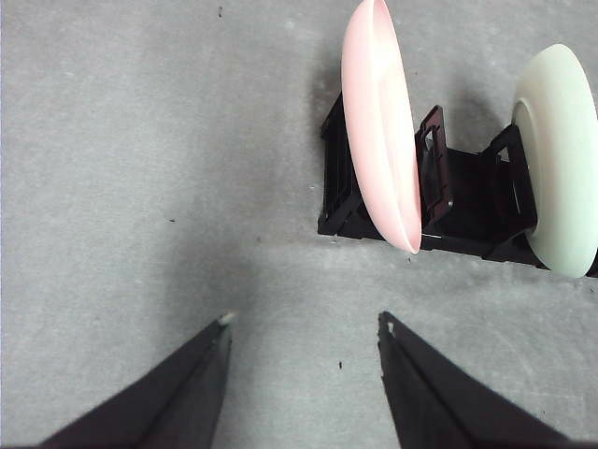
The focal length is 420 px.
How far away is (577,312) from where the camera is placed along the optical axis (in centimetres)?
42.8

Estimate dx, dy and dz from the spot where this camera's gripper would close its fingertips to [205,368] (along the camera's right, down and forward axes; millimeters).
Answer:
(-24, 3, -26)

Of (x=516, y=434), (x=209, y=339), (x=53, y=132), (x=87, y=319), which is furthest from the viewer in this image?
(x=53, y=132)

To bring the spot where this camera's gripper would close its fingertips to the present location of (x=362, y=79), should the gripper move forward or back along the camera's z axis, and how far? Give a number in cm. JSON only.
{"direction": "forward", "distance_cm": 13.1}

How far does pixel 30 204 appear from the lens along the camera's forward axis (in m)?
0.322

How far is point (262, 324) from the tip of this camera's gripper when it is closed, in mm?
222

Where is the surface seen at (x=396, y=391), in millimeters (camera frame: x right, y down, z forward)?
(22, 41, 104)

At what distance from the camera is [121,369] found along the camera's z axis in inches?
11.65

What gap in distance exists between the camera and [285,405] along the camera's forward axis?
318mm

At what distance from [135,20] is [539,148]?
385mm

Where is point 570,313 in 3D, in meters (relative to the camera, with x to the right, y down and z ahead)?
(0.263, 0.088, 0.425)

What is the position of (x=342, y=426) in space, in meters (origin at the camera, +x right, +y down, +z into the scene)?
(0.028, 0.153, 0.324)

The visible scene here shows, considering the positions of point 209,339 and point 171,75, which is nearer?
point 209,339

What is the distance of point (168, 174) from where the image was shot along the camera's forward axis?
36.5 cm

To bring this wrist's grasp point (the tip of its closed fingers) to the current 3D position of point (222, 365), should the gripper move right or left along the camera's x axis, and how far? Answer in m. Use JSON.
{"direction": "left", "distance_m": 0.023}

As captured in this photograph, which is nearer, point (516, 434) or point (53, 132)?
point (516, 434)

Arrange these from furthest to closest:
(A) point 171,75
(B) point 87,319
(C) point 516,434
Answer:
(A) point 171,75 > (B) point 87,319 > (C) point 516,434

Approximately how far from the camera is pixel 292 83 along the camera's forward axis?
446mm

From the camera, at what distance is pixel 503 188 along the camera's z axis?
0.423 metres

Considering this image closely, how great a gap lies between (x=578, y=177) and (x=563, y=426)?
22.7 cm

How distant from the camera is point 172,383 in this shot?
85 mm

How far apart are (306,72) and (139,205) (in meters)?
0.229

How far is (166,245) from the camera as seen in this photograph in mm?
340

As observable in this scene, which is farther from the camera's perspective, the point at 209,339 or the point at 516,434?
the point at 209,339

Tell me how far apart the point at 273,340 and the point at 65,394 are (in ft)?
0.474

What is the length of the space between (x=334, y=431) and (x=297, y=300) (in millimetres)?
102

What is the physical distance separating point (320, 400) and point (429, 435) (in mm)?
259
